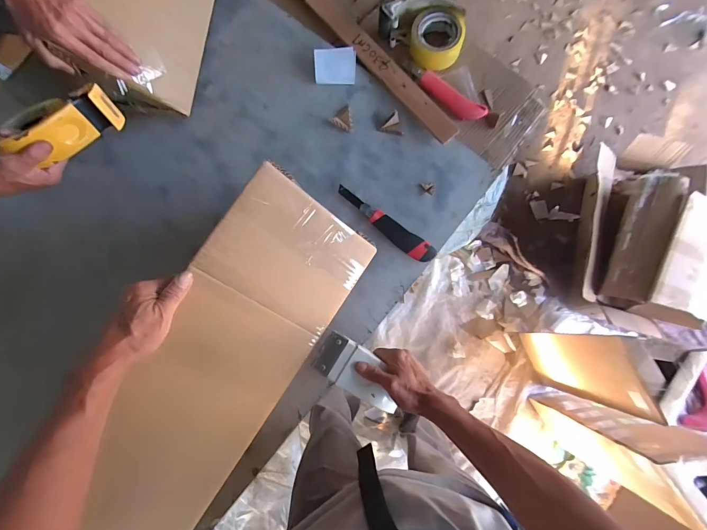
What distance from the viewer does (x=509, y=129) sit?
2.164 feet

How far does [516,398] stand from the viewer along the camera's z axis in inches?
48.82

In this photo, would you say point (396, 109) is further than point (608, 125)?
No

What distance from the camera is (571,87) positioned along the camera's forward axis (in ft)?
4.982

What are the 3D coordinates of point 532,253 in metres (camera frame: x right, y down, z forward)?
(0.763, -0.049, 1.418)

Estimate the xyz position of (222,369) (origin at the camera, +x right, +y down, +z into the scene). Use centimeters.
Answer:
(-19.2, 15.4, 49.3)

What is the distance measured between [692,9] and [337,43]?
2025 mm

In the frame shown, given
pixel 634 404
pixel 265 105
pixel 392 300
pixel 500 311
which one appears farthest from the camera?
pixel 500 311

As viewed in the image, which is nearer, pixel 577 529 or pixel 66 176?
pixel 577 529

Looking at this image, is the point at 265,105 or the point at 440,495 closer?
the point at 440,495

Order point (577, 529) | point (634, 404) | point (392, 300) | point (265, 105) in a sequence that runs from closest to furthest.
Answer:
1. point (577, 529)
2. point (392, 300)
3. point (265, 105)
4. point (634, 404)

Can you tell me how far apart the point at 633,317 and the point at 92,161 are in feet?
5.255

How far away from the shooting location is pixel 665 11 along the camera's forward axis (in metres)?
1.604

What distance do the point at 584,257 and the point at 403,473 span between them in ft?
3.518

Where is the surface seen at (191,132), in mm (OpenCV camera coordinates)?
(-320, -263, 673)

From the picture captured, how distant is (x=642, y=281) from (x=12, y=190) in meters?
1.543

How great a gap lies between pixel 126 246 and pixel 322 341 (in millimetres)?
442

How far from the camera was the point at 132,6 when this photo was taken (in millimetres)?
585

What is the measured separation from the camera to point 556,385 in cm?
118.4

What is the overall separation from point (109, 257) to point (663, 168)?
1.741m

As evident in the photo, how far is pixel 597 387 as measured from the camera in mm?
916

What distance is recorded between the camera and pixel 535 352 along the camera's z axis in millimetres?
1222

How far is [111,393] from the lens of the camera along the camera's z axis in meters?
0.357
